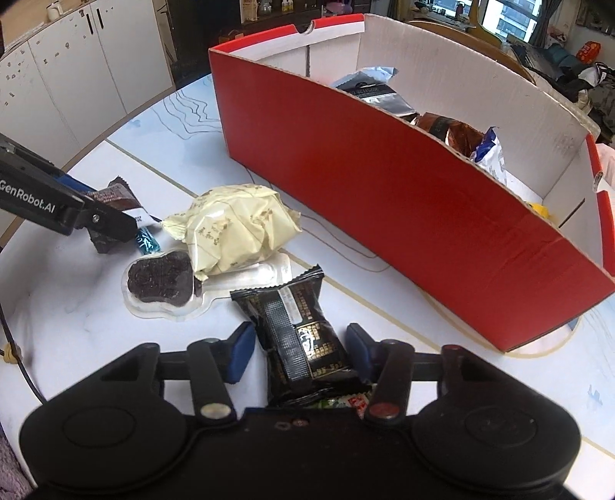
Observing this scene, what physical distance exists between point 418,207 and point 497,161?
12.3 cm

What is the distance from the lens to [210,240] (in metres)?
0.147

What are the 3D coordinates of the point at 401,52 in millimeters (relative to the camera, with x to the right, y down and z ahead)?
(109, -232, 241)

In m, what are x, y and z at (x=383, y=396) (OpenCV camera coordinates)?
(0.020, 0.032, 0.062)

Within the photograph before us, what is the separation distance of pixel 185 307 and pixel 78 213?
0.298 feet

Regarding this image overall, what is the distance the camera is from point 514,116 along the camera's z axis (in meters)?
0.203

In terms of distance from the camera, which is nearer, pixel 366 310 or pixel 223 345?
pixel 223 345

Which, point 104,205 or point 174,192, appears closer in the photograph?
point 104,205

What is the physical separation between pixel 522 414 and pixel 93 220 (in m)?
0.199

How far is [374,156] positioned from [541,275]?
0.099 m

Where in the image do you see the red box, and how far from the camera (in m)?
(384, 185), 0.139 m

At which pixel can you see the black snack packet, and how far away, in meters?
(302, 339), 0.127 meters

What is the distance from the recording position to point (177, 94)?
1.044 feet

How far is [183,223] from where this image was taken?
172 mm

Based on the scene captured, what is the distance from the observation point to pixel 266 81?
13.8 centimetres

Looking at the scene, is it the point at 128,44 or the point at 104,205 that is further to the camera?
the point at 128,44

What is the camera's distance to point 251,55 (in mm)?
176

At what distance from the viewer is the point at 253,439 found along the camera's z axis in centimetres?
4.8

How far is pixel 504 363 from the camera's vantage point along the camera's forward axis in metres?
0.155
